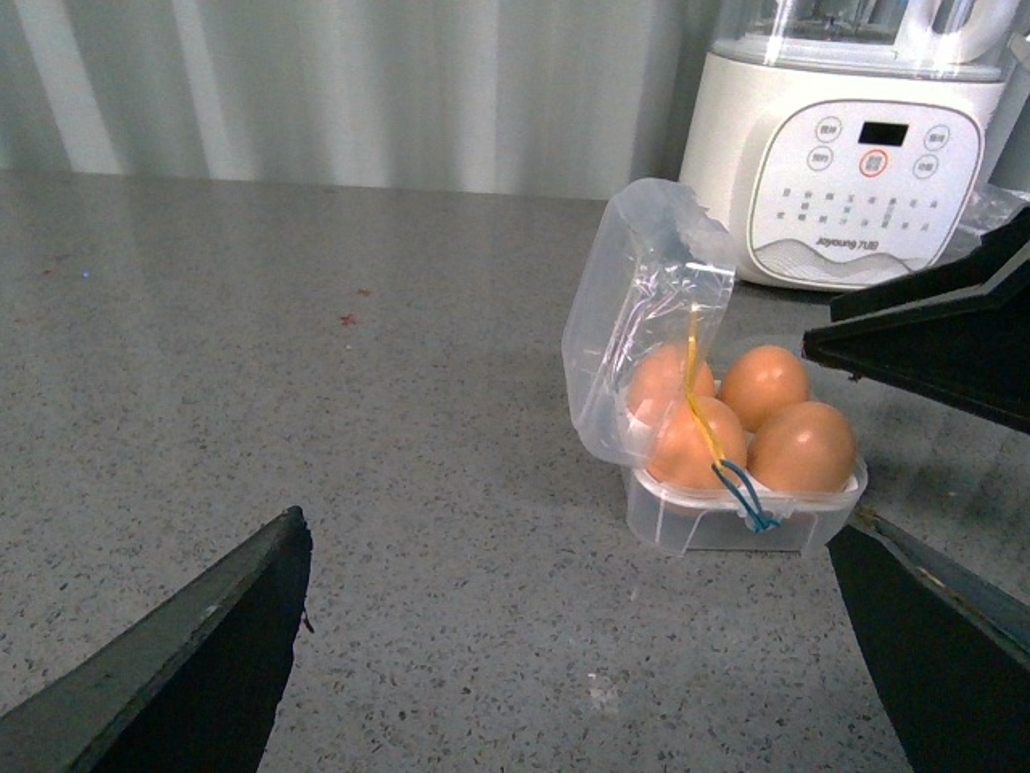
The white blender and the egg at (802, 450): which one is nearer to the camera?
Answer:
The egg, by the look of it.
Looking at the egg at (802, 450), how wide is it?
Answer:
About 39mm across.
